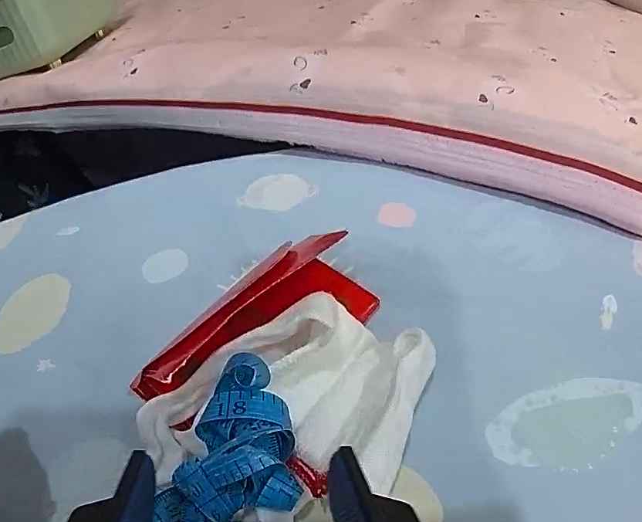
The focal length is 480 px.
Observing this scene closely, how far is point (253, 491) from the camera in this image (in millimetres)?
126

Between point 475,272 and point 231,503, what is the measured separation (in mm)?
141

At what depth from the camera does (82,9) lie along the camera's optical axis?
0.42 m

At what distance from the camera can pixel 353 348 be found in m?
0.16

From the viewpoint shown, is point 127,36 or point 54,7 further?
point 127,36

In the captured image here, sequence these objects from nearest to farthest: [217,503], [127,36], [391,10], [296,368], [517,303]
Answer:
[217,503] < [296,368] < [517,303] < [391,10] < [127,36]

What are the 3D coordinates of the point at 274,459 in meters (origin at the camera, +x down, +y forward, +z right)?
(0.053, 0.121, -0.012)

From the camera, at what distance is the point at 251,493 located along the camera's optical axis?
12.6 cm

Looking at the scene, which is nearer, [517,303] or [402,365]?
[402,365]

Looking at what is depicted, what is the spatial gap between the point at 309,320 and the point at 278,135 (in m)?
0.16

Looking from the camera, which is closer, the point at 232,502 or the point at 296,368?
the point at 232,502

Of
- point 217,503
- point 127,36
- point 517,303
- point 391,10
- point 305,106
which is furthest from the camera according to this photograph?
point 127,36

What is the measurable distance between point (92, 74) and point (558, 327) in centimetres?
37.3

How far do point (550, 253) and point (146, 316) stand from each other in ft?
0.63

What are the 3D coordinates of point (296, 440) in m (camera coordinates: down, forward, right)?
(0.053, 0.134, -0.006)

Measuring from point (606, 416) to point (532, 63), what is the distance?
0.755ft

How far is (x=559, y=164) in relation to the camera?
21.6 centimetres

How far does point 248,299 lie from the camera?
0.16 meters

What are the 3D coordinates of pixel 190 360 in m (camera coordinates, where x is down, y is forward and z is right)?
(0.032, 0.148, -0.042)

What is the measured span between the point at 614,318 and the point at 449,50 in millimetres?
199

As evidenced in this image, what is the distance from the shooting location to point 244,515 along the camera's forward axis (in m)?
0.12

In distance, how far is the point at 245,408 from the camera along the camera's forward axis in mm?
127

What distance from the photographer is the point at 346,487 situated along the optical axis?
98mm
